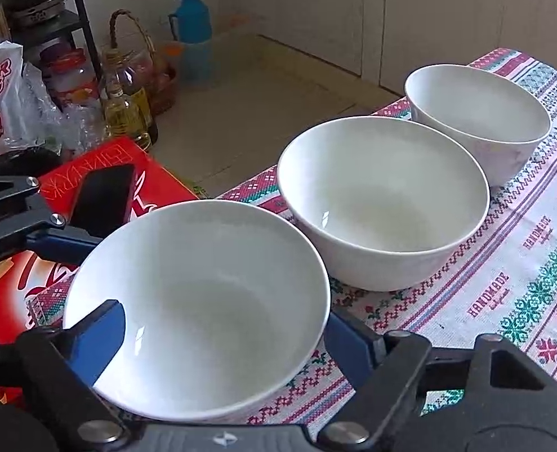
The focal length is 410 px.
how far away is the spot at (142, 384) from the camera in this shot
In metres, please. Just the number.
0.150
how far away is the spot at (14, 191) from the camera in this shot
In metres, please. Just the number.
0.175
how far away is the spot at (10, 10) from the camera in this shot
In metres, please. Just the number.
1.004
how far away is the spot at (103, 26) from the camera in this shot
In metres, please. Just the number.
1.353
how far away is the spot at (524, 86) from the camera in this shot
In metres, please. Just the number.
0.385
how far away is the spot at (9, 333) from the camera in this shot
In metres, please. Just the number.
0.342
